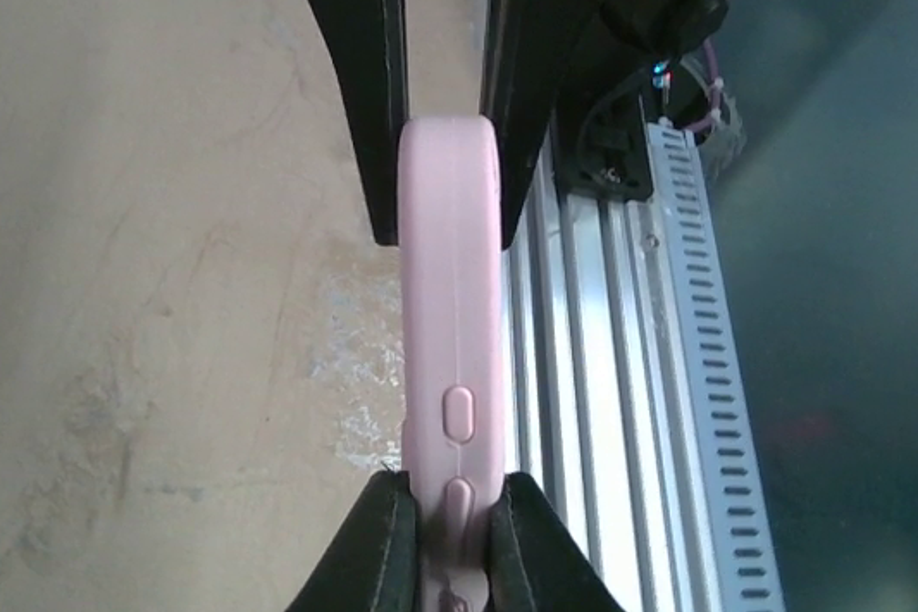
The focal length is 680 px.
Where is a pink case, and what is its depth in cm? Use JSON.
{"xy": [448, 183], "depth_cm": 8.1}
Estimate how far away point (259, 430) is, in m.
0.326
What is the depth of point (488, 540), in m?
0.082
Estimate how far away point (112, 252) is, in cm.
34.0
